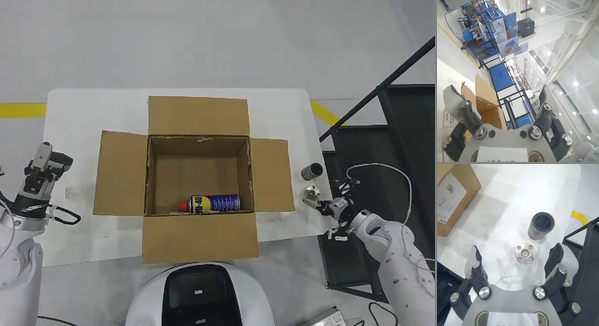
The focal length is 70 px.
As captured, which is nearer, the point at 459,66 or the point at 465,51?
the point at 459,66

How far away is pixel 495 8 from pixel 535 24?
111.18 inches

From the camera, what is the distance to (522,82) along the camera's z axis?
320.89 inches

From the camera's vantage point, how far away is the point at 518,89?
3.598 m

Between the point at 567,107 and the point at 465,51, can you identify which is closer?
the point at 465,51

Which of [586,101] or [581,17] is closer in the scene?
[581,17]

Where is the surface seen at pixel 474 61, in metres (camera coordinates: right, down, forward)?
(-1.662, -0.745, 2.622)

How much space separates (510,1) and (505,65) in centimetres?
598.1

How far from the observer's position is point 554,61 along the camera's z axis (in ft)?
24.680

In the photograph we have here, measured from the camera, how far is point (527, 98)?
1.121 metres

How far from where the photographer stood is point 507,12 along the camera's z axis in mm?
6260

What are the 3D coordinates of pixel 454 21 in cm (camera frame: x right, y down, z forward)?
(-220.1, -210.3, 215.8)

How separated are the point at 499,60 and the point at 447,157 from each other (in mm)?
4122

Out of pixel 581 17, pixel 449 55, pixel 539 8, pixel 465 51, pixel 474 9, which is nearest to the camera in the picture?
pixel 449 55

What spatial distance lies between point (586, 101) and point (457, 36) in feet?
35.324

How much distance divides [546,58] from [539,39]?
163.12 inches

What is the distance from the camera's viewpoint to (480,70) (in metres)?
2.892

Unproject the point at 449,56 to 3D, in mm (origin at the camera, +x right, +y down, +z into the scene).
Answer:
(-1451, -533, 1349)

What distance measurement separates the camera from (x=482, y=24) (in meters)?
2.765

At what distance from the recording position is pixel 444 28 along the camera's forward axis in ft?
4.869

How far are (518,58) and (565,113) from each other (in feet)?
27.732

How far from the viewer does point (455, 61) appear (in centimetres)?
147.2

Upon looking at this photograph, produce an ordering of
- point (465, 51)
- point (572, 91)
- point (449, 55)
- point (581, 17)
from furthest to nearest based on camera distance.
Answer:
1. point (572, 91)
2. point (581, 17)
3. point (465, 51)
4. point (449, 55)
